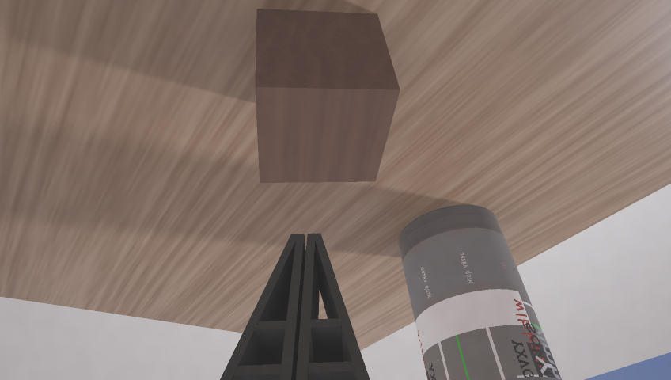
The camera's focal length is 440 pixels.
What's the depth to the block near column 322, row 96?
about 4.7 in
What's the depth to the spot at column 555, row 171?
about 8.7 in
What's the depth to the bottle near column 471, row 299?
about 8.0 in
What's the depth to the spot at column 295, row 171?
about 5.6 in
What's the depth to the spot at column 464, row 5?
about 5.8 in
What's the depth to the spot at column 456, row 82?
about 6.7 in
